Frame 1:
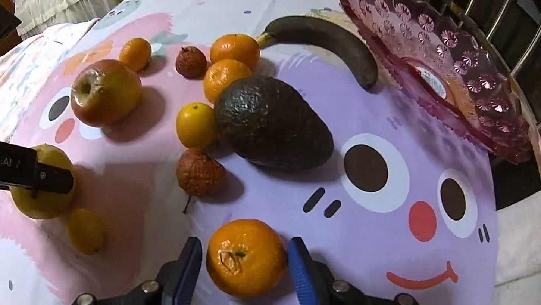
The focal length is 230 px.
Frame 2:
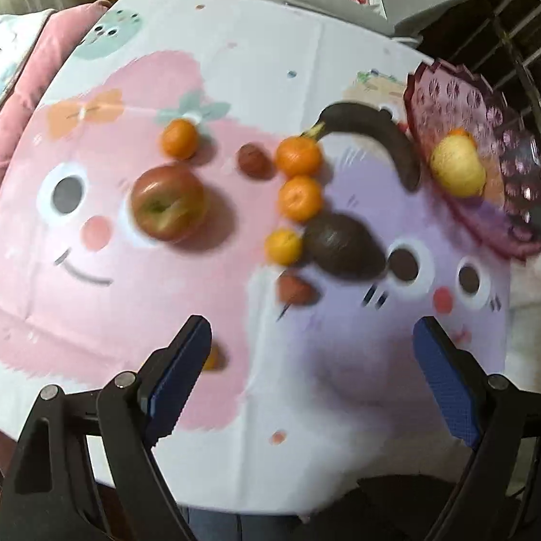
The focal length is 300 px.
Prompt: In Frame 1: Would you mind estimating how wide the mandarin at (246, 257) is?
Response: 4.1 centimeters

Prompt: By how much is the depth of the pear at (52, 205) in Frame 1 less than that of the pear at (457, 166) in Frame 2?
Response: 15.3 centimeters

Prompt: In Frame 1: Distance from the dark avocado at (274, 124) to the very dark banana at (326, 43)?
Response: 16.0 centimeters

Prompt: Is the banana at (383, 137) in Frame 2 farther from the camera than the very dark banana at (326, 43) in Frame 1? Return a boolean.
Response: true

